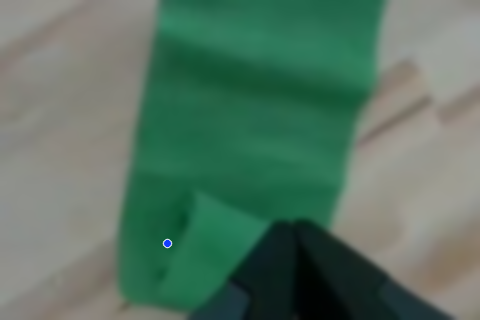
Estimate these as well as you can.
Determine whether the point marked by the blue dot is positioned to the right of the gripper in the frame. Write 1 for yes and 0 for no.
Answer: 0
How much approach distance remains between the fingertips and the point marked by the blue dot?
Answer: 8.5 centimetres
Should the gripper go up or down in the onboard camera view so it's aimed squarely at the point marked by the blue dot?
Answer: Down
